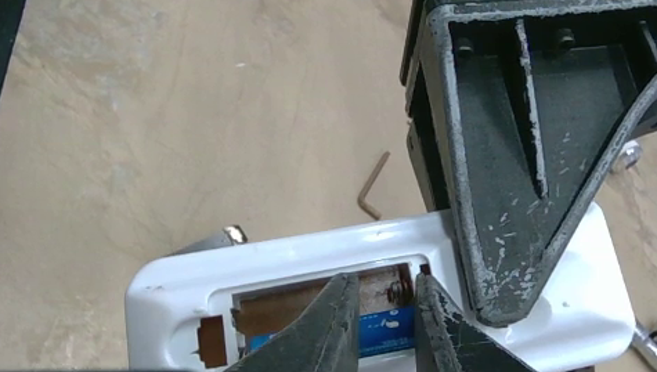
[INFO] farther of the surface at (360, 17) and the blue battery at (386, 327): the surface at (360, 17)
[INFO] far object the surface at (529, 40) vs the surface at (245, 129): the surface at (245, 129)
[INFO] viewer distance to the remote control at (573, 300): 14.9cm
